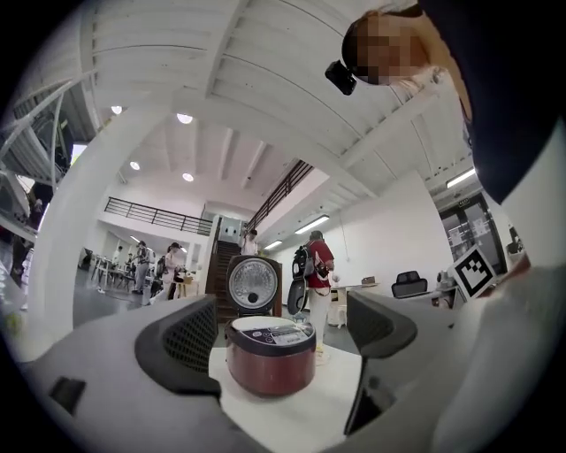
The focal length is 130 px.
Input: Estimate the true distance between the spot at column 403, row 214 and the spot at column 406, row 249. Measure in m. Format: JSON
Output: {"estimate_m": 0.63}
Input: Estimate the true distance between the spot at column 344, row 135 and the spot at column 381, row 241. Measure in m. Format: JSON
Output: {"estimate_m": 1.97}
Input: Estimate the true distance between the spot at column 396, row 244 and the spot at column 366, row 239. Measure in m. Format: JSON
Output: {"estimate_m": 0.63}
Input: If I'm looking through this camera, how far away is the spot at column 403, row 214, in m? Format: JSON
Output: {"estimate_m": 1.89}
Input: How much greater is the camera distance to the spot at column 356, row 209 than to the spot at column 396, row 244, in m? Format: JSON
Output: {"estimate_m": 0.90}
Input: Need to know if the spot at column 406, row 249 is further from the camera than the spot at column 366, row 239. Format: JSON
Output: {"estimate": false}
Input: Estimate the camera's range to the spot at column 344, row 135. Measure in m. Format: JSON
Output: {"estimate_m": 1.53}
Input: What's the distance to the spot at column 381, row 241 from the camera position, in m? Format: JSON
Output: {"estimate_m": 2.19}
